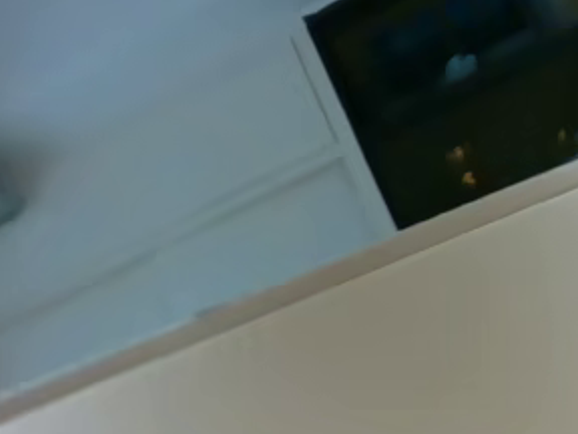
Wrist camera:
Input: Give me the depth of point [33, 195]. I need it in meters. No need to be exact.
Output: Roughly 2.9 metres from the viewpoint.
Input: For this image, is point [121, 322] less than 2 metres away from the camera? Write 1 for yes and 0 for no.
Output: 0
Input: How far is point [33, 195] from point [229, 109], in meters? No need to be exact.
Output: About 0.9 metres, straight-line.
Input: Tell me if point [442, 63] is beyond 4.4 metres from the camera. Write 1 for yes and 0 for no.
Output: 0
Input: What distance is there between point [39, 129] and point [442, 63], in meters? No need to be exact.
Output: Roughly 1.6 metres.
Input: Check whether the distance from the camera to point [518, 159] exceeds 1.7 metres. Write 1 for yes and 0 for no.
Output: 1
Input: Any idea how far point [121, 322] is from point [518, 159], in meters? No need to be exact.
Output: Estimated: 1.7 metres.
